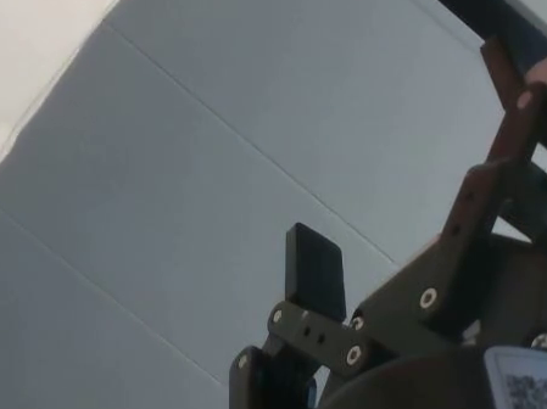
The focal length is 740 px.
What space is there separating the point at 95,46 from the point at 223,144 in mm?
293

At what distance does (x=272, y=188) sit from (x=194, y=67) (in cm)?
26.4

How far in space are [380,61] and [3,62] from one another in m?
0.84

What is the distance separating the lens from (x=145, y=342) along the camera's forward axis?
1.46m

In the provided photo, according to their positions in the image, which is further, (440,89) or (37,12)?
(440,89)

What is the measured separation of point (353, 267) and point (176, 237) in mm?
346

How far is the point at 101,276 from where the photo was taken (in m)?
1.46

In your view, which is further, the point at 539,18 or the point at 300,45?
the point at 539,18

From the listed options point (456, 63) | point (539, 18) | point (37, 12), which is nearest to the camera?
point (37, 12)

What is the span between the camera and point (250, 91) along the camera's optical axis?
1.39 m

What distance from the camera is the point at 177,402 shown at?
1458mm

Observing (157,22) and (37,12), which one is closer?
(37,12)

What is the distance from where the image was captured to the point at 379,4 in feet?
4.44

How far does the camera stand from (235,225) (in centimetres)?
141.7

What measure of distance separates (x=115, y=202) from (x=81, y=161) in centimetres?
10.0

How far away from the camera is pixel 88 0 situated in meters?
0.72

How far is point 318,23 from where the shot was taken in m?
1.37

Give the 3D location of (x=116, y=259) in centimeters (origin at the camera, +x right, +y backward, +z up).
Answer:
(-30.3, -145.0, -10.8)

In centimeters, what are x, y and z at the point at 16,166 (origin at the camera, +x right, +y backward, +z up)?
(-48.8, -145.5, 7.1)

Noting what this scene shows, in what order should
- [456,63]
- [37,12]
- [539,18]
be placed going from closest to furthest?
[37,12], [456,63], [539,18]

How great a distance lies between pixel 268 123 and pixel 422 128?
11.22 inches

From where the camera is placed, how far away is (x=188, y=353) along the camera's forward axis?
144.6cm

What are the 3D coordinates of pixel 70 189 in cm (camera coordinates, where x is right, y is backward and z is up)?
(-38.8, -144.8, 2.8)
